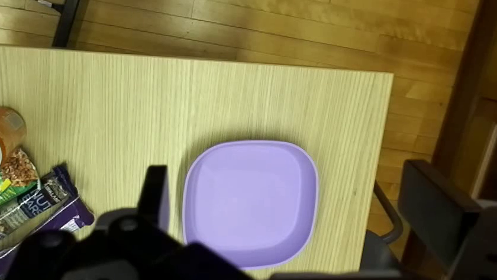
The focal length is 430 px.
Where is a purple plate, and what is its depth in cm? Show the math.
Location: (250, 190)
Edge pixels: (183, 204), (316, 204)
Size in pixels = 316 - 183 = 133 px
Real size: about 18.7 cm
Depth = focal length * real size / size in pixels = 430 * 18.7 / 133 = 60.5 cm
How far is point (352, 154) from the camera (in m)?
0.61
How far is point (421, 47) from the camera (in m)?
1.49
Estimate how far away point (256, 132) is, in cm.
58.1
